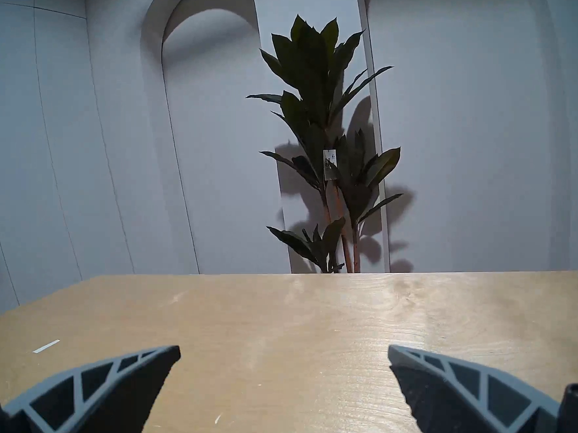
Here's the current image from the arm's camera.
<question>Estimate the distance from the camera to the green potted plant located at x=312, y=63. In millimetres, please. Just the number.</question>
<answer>1135</answer>
